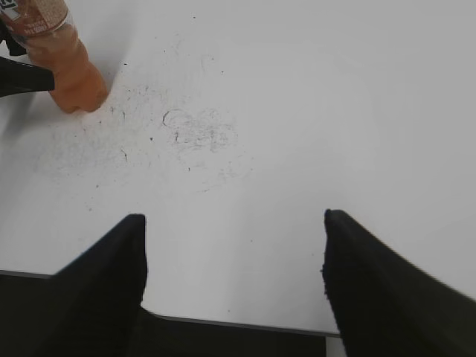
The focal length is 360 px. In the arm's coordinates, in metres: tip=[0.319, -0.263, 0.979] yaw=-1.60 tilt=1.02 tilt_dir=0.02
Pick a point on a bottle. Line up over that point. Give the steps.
Bottle: at (42, 26)
Where the gripper would land: (251, 341)
Error right in the picture ≈ -0.181 m
Error up in the picture ≈ 0.251 m
Picture right, in the arm's axes = (cos(yaw), sin(yaw)) = (cos(-1.60), sin(-1.60)) = (-0.029, -1.000)
Picture up, in the arm's axes = (-sin(yaw), cos(yaw)) = (1.000, -0.029)
Move = error right * picture right + error up * picture up = -0.181 * (-0.029, -1.000) + 0.251 * (1.000, -0.029) = (0.256, 0.174) m
Goal = tip + move = (0.319, -0.263) + (0.256, 0.174) = (0.575, -0.089) m
Distance to move = sqrt(0.256^2 + 0.174^2) = 0.310 m
Lined up before moving (within 0.02 m)? 0.310 >= 0.02, so no
